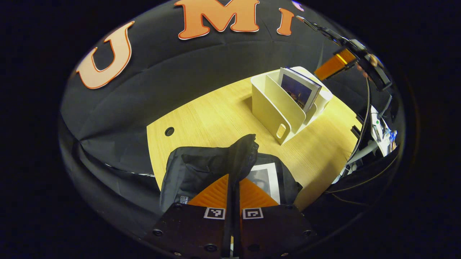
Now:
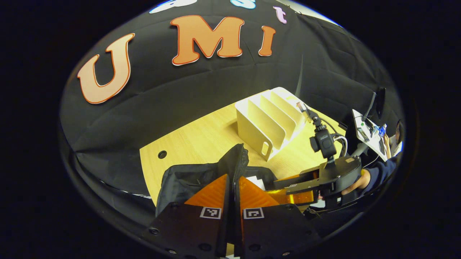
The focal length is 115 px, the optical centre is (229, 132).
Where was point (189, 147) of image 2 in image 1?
[199, 124]
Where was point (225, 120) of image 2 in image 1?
[239, 95]
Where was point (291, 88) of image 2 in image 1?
[310, 70]
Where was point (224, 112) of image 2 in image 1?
[238, 86]
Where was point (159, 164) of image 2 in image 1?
[166, 143]
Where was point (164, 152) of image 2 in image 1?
[171, 129]
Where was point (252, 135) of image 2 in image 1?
[268, 114]
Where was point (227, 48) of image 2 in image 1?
[241, 23]
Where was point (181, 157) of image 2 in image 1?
[189, 134]
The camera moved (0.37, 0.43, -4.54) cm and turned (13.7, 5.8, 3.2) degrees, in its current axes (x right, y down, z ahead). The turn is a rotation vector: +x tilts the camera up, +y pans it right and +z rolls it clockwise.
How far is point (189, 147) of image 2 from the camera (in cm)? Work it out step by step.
In image 1: (199, 124)
Lens distortion: small
Without the rotation = (199, 124) rotated by (-13.7, -5.8, -3.2) degrees = (186, 154)
Disparity in y = 154 - 147 = 7 px, too small to triangulate
Estimated depth ~ 53.6 cm
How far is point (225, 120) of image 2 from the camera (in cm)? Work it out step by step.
In image 1: (239, 95)
Lens distortion: too large to triangulate
Estimated depth ~ 66.3 cm
